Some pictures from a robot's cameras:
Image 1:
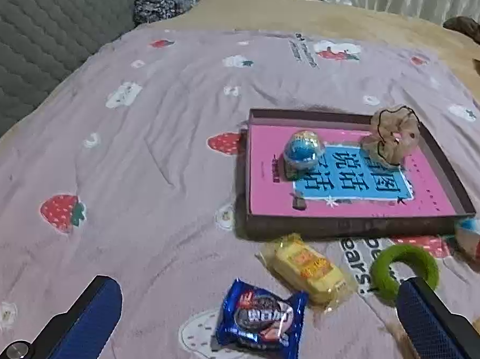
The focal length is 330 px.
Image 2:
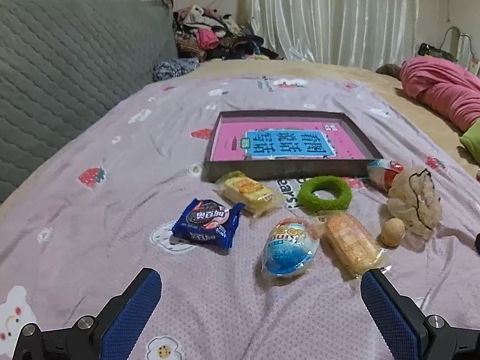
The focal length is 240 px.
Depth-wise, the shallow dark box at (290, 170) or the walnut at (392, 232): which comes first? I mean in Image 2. Measured from the camera, the closer of the shallow dark box at (290, 170) and the walnut at (392, 232) is the walnut.
